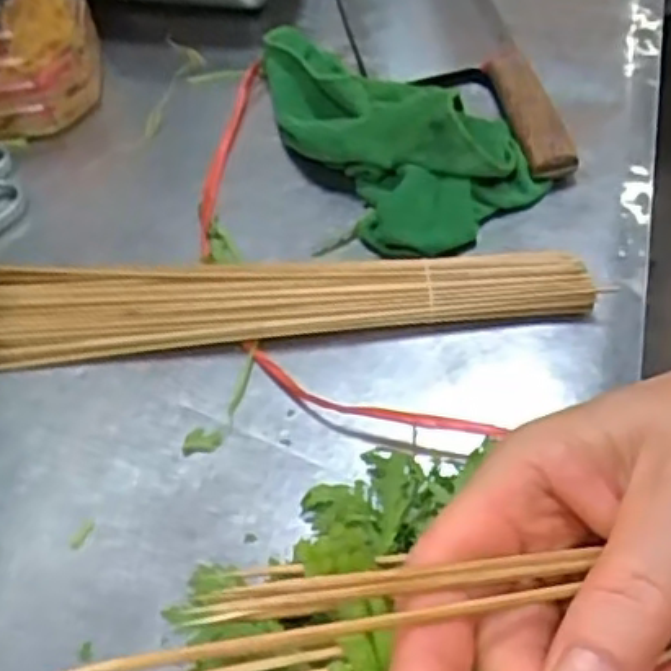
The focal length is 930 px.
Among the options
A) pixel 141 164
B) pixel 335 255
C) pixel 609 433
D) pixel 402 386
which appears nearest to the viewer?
pixel 609 433

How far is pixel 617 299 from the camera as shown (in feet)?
1.673

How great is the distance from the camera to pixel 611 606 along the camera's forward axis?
18.8 cm

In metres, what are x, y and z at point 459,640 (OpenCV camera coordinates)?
(0.026, 0.064, 0.192)

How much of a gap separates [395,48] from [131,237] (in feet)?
0.769

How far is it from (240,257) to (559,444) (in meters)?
0.400

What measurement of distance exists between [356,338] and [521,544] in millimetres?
330

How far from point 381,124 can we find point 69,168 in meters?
0.233

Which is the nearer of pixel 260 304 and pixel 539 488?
pixel 539 488

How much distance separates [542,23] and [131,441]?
1.413ft

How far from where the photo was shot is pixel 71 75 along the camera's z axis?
26.23 inches

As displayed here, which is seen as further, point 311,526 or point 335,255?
point 335,255

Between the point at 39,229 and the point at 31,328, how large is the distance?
129 millimetres

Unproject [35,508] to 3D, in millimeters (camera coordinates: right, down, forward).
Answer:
(-155, 90, 496)

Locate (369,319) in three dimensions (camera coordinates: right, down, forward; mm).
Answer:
(20, -9, 528)

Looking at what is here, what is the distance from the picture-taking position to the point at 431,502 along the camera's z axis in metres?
0.437

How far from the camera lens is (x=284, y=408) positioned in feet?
1.686

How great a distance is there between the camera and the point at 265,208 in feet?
2.016

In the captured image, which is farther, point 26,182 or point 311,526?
point 26,182

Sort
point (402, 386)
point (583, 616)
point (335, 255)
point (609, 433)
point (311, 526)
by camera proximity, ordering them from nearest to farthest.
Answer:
1. point (583, 616)
2. point (609, 433)
3. point (311, 526)
4. point (402, 386)
5. point (335, 255)

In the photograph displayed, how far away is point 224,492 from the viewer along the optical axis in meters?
0.488

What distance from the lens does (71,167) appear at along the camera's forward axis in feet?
2.208

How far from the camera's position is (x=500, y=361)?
514 mm
